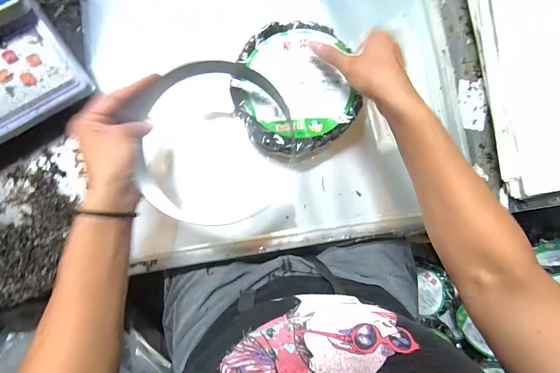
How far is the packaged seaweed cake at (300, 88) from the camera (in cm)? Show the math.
Edges: (288, 22), (288, 161)
Actual span ≈ 18.8 cm
Apparent span = 161 - 22 = 139 px
Focal length ≈ 300 px
Distance = focal length × actual span / apparent span = 300 × 18.8 / 139 = 40.6 cm
